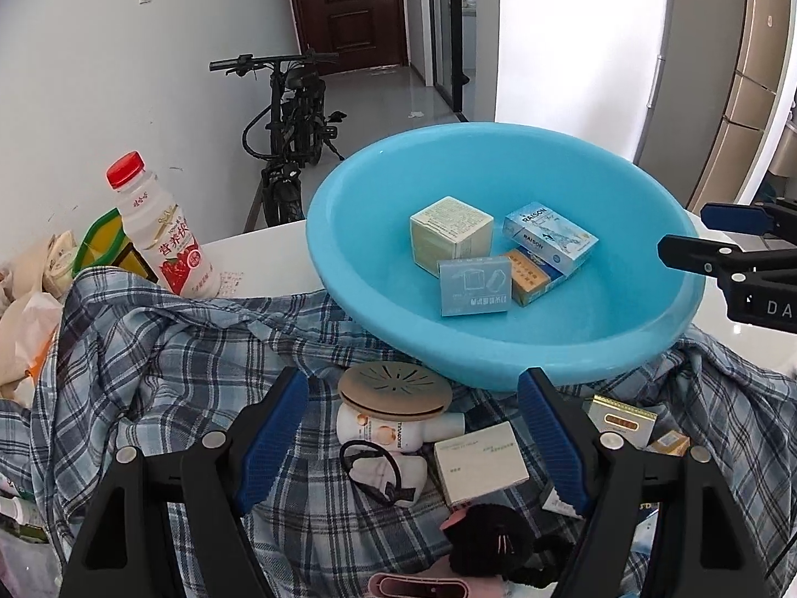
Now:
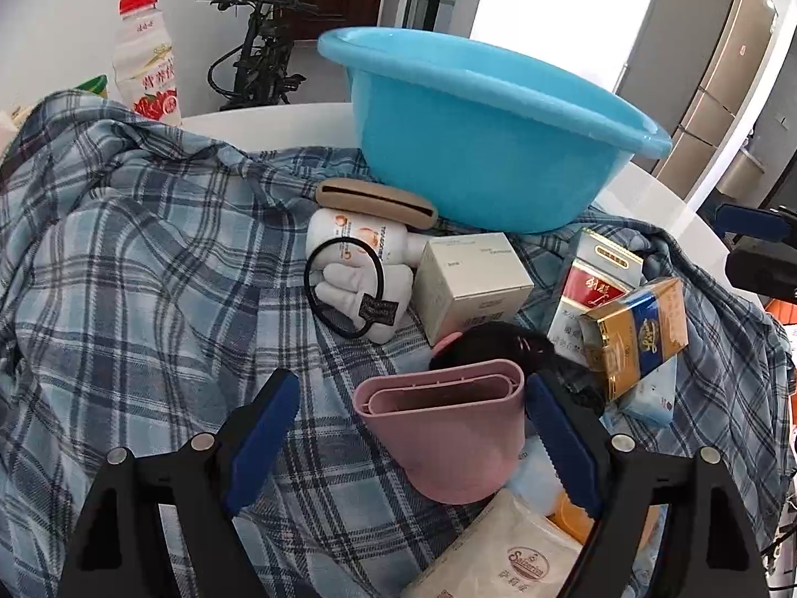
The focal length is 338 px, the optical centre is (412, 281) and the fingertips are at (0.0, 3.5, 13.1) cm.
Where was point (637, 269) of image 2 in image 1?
[648, 426]
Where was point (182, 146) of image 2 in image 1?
[214, 324]
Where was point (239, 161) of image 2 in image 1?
[268, 336]
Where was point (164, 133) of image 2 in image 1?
[193, 315]
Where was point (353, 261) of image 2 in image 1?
[376, 456]
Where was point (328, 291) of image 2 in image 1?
[359, 476]
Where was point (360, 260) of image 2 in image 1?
[381, 456]
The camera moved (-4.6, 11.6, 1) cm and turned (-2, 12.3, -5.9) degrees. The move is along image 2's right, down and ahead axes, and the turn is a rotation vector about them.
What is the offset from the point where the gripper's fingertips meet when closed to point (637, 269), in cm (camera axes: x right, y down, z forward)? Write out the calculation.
Match in image 1: (648, 426)
Lens distortion: too large to triangulate
Estimated depth ≈ 19.7 cm
Right of the camera ≈ 15.6 cm
Down from the camera ≈ -0.9 cm
From the fingertips = (right, down, depth) − fingertips = (15.6, -0.9, 19.7) − (0.0, 3.5, 13.1) = (15.6, -4.4, 6.6) cm
Is that point where the fingertips would close? no
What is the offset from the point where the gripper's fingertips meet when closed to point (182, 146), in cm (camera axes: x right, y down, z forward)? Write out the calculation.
Match in image 1: (214, 324)
Lens distortion: too large to triangulate
Estimated depth ≈ 20.8 cm
Right of the camera ≈ -18.4 cm
Down from the camera ≈ -10.8 cm
From the fingertips = (right, down, depth) − fingertips = (-18.4, -10.8, 20.8) − (0.0, 3.5, 13.1) = (-18.4, -14.3, 7.7) cm
Is that point where the fingertips would close? no
